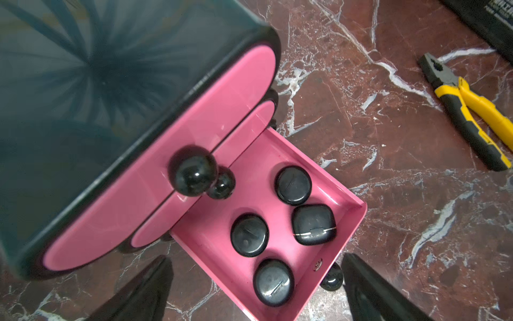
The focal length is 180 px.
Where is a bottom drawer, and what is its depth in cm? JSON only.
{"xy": [200, 232], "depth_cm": 23.8}
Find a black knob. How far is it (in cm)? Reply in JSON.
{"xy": [193, 166], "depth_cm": 10.3}
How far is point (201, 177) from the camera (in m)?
0.104
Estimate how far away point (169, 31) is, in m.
0.100
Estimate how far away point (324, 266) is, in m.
0.198
